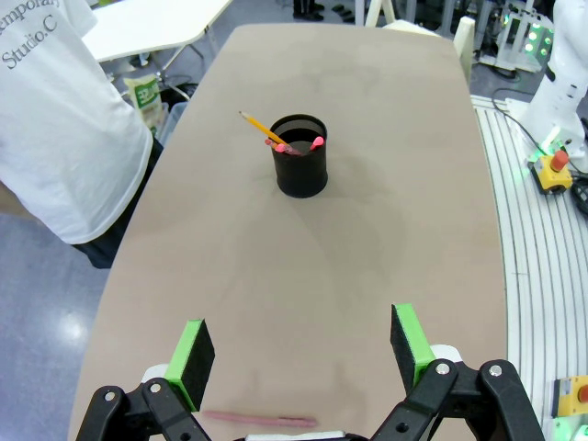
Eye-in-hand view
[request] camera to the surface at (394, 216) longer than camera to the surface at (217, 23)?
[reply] No.
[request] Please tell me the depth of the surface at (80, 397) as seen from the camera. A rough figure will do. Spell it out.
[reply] Thirty-nine centimetres.
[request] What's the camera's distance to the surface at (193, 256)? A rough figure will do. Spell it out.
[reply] Forty-nine centimetres.
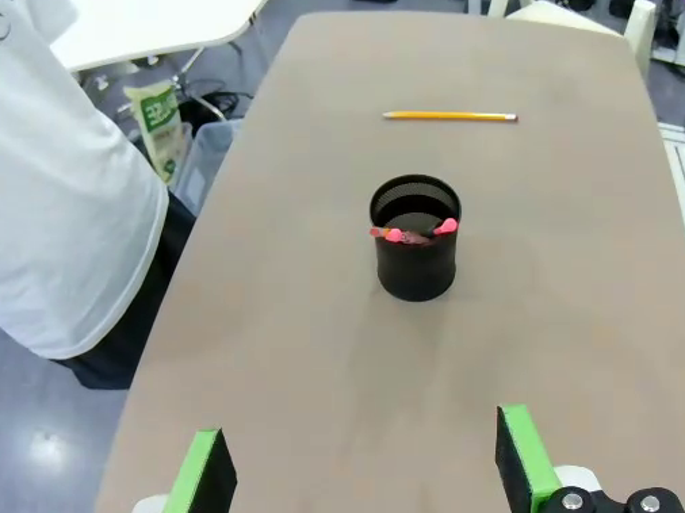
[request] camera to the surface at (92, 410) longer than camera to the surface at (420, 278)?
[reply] Yes.
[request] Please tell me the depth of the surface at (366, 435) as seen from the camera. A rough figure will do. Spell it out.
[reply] Forty-three centimetres.
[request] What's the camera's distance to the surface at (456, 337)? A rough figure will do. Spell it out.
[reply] Forty-seven centimetres.
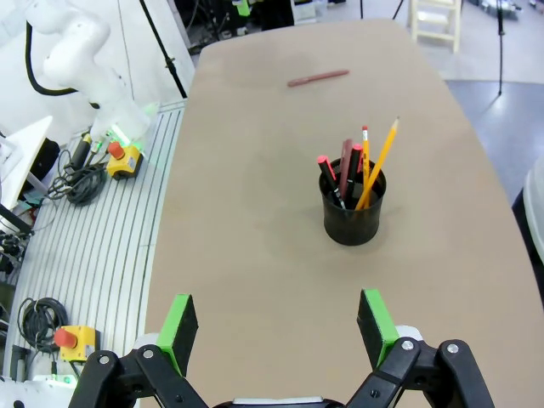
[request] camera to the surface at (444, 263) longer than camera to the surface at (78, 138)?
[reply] No.
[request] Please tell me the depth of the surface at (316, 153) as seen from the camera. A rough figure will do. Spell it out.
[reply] Fifty-three centimetres.
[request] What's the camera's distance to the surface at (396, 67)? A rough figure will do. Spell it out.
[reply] Sixty-three centimetres.
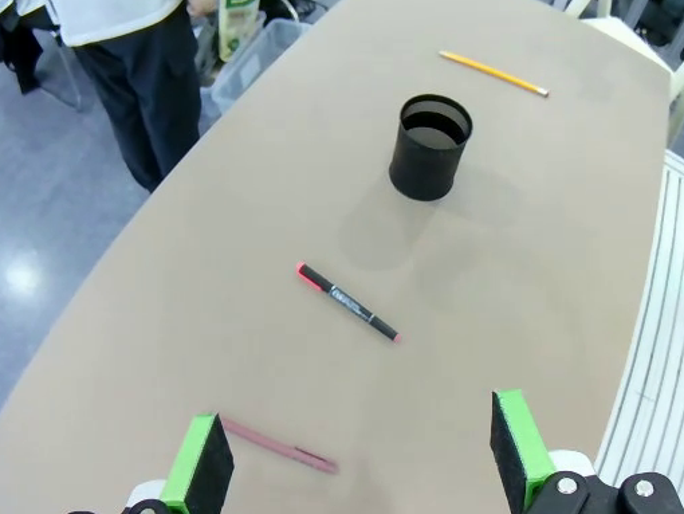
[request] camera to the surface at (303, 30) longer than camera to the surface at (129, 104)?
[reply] Yes.
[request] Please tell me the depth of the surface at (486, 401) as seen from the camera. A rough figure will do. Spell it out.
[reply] Forty-eight centimetres.
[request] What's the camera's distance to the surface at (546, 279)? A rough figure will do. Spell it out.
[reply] Fifty-four centimetres.
